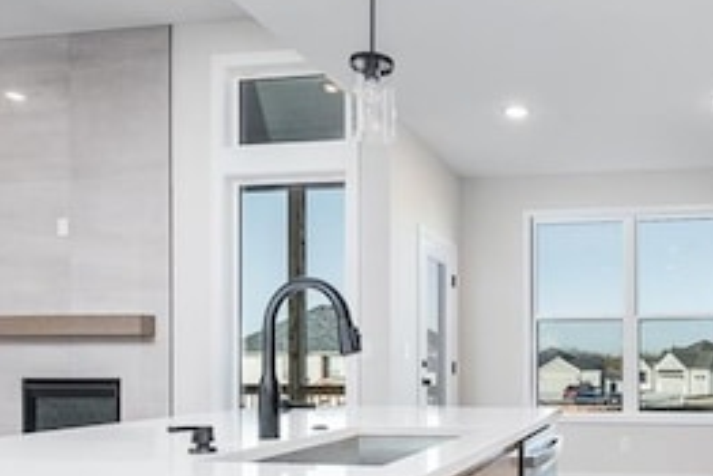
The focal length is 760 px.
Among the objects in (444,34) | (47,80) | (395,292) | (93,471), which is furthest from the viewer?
(47,80)

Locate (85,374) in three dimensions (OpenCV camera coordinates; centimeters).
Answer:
(-172, 95, 564)

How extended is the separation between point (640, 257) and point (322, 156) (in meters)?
2.85

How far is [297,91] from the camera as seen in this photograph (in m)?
5.55

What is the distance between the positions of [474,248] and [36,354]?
3349 millimetres

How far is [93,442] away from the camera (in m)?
1.94

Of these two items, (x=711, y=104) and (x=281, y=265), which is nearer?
(x=711, y=104)

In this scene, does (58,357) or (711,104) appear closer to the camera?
(711,104)

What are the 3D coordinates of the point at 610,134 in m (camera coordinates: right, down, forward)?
(1.83, -0.75, 5.40)

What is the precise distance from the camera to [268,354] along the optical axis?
203 cm

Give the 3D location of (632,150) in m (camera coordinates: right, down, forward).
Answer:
(2.13, -0.69, 5.76)

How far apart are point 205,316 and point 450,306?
2.03 metres

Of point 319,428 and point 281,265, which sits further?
point 281,265

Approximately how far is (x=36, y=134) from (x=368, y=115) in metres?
3.72

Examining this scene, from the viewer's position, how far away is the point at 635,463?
19.4ft

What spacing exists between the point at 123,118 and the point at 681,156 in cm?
399

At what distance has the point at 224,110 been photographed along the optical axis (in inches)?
219

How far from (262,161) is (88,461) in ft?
12.8

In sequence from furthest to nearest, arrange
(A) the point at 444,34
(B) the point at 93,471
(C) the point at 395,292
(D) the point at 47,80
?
(D) the point at 47,80
(C) the point at 395,292
(A) the point at 444,34
(B) the point at 93,471

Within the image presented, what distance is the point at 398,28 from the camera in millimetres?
4046

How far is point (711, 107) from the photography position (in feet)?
15.3

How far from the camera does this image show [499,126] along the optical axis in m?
5.42

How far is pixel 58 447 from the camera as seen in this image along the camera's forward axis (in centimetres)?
184
